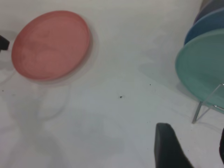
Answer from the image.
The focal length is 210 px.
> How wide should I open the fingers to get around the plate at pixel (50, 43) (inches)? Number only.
7.7
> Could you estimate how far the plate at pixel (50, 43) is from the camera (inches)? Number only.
20.6
